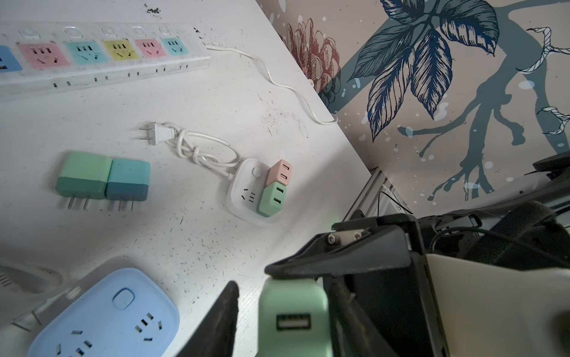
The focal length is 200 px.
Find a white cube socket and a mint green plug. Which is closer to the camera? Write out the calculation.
White cube socket: at (246, 191), depth ≈ 33.2 cm
Mint green plug: at (293, 318), depth ≈ 7.2 cm
Depths: 7.2 < 33.2
Answer: mint green plug
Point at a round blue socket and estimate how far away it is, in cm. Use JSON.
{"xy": [104, 321], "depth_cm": 19.7}
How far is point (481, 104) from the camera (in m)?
0.44
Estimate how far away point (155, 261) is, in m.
0.26
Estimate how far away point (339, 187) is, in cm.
51.7
